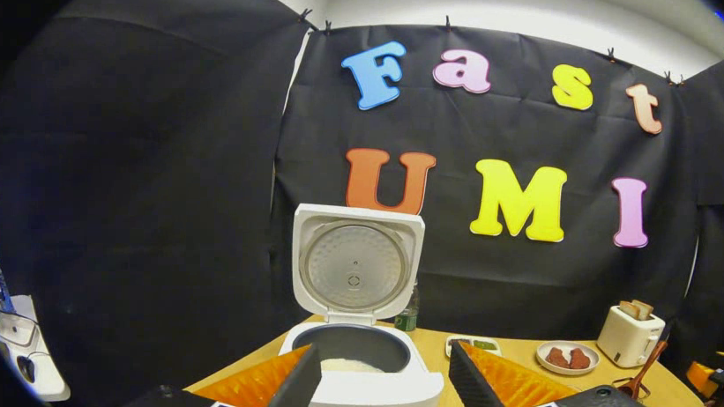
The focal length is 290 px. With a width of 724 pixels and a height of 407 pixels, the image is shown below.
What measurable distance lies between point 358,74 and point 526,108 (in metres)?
0.66

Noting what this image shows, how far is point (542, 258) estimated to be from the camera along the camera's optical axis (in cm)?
76.8

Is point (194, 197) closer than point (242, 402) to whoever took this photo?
No

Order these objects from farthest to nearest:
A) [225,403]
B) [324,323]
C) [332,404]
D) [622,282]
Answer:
[622,282] → [324,323] → [332,404] → [225,403]

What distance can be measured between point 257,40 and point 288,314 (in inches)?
46.68

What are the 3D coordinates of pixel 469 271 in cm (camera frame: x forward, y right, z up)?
(83.3, 34.4, -24.8)

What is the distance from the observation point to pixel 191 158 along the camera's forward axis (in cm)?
73.8

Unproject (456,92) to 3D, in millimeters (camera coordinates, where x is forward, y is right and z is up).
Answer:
(911, 327, 470)

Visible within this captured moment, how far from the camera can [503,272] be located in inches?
31.58

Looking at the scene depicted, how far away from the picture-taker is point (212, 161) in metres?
0.80

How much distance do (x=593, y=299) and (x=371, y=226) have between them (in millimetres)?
855

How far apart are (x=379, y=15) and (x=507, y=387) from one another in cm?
157.5

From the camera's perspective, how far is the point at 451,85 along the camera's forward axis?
3.036ft

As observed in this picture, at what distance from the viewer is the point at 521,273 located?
78.2 cm

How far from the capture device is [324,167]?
0.98 meters

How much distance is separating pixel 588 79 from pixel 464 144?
679mm

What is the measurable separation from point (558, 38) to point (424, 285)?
4.531ft

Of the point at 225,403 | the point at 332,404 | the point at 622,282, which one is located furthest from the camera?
the point at 622,282

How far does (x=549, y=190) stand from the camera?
789 millimetres

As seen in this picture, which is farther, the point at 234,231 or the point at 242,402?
the point at 234,231

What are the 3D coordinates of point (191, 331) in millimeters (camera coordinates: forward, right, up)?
(699, -571, -445)

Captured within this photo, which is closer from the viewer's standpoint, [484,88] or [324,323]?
[324,323]

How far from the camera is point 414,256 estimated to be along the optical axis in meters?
0.49
